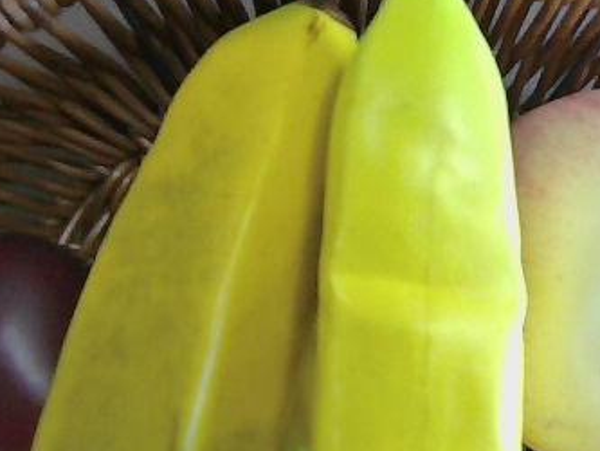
The distance between the camera and the spot at pixel column 305, row 426 comes out to 0.137 metres.
Out of the spot at pixel column 62, row 343 and the spot at pixel column 103, row 156, the one further from the camera is the spot at pixel column 103, row 156.
From where the picture was taken, the spot at pixel column 323, row 305 is about 0.129 metres away.
The depth at the spot at pixel column 148, row 341 is 0.139 metres.
The spot at pixel column 400, row 190 has a depth from the camera of 0.125 metres.
From the viewpoint of this photo, the spot at pixel column 69, row 87 is 0.190 metres away.
The distance from the spot at pixel column 103, row 156 to the spot at pixel column 305, row 426 is 0.099 metres.
